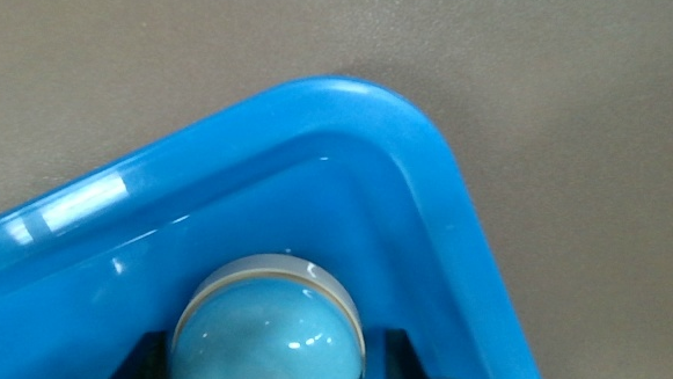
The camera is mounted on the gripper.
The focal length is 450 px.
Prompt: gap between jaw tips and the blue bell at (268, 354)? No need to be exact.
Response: 5 centimetres

